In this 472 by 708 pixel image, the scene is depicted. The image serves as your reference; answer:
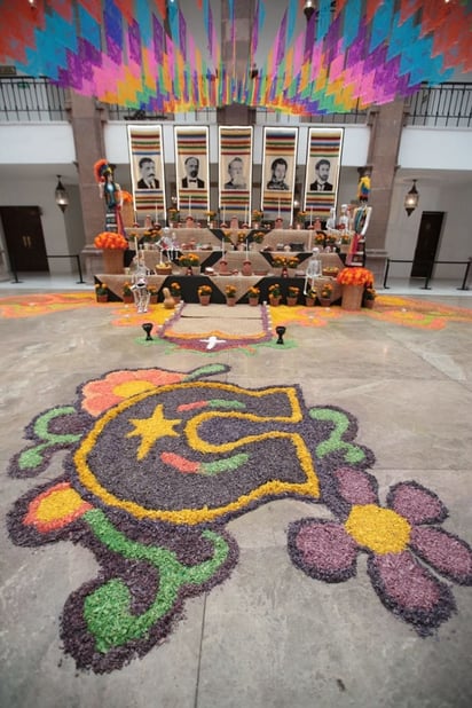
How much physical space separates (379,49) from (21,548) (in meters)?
7.44

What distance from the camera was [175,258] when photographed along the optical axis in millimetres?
7676

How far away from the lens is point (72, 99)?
9.03m

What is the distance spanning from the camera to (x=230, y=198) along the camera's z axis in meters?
9.87

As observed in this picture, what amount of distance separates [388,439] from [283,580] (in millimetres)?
1413

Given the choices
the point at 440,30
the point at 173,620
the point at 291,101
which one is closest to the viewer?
the point at 173,620

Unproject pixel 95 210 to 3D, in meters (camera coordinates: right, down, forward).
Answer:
(-3.97, -4.07, 9.95)

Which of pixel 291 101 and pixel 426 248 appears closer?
pixel 291 101

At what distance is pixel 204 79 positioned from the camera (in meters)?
7.45

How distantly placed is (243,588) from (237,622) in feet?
0.44

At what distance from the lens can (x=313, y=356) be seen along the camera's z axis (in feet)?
13.5

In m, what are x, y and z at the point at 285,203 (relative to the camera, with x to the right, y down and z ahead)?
(1.38, -4.16, 9.71)

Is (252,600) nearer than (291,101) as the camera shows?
Yes

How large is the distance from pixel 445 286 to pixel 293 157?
19.5 ft

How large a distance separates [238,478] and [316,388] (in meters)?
1.48

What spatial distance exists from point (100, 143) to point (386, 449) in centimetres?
1044

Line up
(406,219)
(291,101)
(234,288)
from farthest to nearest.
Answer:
(406,219), (291,101), (234,288)

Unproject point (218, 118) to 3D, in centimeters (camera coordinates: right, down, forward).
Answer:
(-47, -629, 939)

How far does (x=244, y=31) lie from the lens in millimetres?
8953

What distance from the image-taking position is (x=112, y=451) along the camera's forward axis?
7.52 ft

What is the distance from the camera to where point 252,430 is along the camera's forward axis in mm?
2553

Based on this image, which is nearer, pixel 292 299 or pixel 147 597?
pixel 147 597

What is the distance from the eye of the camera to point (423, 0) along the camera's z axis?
12.1 ft
